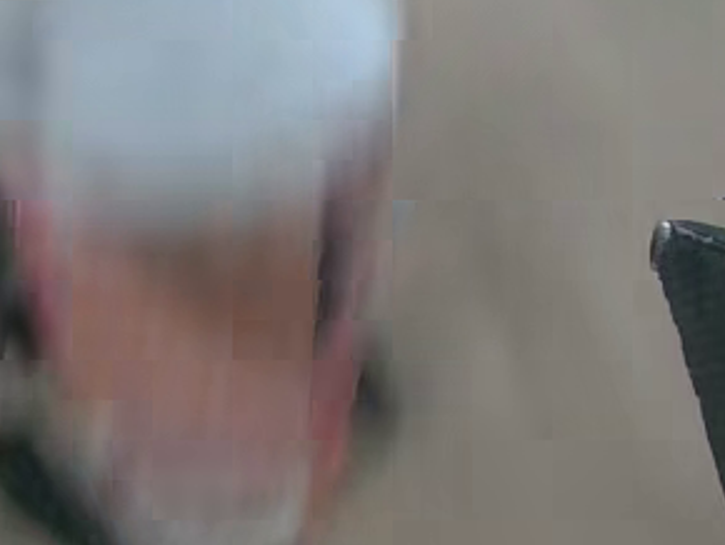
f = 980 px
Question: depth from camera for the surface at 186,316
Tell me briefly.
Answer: 6.1 inches.

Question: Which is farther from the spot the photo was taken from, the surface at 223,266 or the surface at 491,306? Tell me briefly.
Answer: The farther one is the surface at 491,306.

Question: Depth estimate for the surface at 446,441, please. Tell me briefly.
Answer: About 10.8 inches from the camera.

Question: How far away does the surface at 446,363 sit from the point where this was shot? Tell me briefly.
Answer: It's 11.4 inches away.

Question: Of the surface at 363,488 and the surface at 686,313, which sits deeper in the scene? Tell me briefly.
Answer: The surface at 363,488, it's more distant.

